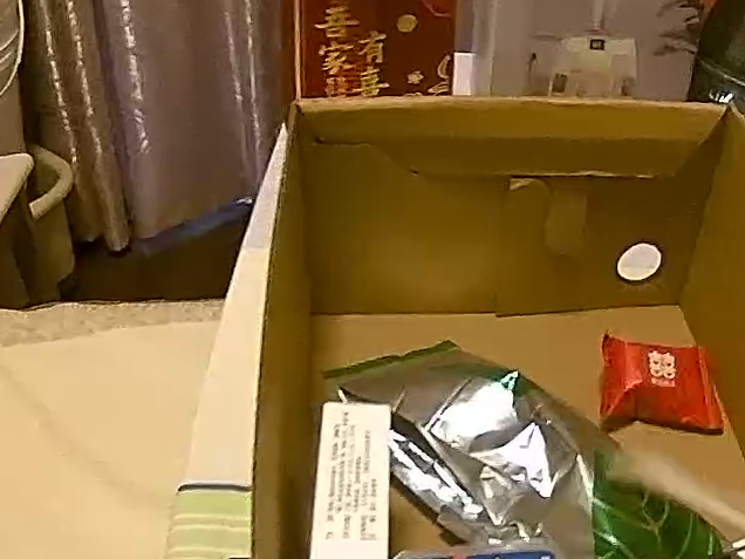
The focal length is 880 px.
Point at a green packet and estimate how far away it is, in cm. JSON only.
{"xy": [649, 526], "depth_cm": 31.3}
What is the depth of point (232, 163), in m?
1.701
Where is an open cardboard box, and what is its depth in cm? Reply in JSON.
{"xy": [346, 274], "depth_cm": 44.7}
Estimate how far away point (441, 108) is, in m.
0.384
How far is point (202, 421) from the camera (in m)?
0.411
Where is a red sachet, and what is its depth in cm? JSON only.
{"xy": [656, 384], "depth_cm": 40.6}
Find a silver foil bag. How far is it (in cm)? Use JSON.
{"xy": [484, 440], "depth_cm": 35.8}
